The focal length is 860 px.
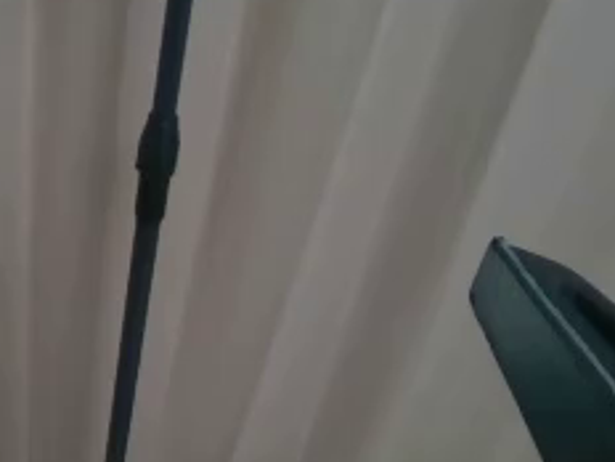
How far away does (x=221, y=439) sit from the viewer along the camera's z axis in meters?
1.214

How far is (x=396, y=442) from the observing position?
47.90 inches

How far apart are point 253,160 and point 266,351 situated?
0.260 m

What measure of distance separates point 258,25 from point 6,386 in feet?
1.961

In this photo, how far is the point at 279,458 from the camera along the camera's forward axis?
4.165 feet

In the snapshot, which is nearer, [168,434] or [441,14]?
[441,14]

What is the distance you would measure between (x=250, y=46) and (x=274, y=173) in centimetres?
14.7

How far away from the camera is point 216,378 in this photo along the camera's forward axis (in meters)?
1.172

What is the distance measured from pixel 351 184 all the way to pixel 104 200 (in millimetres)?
272

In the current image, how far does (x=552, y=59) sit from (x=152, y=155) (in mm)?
436

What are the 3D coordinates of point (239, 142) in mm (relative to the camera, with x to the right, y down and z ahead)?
(-78, -98, 991)

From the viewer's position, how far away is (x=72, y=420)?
1.171 m

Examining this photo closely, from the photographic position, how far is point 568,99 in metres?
0.962

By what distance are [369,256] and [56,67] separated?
0.435 metres

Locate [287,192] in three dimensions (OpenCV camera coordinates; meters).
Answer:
(-0.026, -0.041, 1.004)

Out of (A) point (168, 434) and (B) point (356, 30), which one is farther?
(A) point (168, 434)

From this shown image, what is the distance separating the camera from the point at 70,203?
97.7cm

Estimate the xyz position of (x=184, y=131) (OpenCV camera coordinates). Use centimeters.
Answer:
(-13.4, -10.7, 94.5)

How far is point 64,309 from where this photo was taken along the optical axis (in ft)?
3.510

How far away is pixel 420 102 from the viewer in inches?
38.11
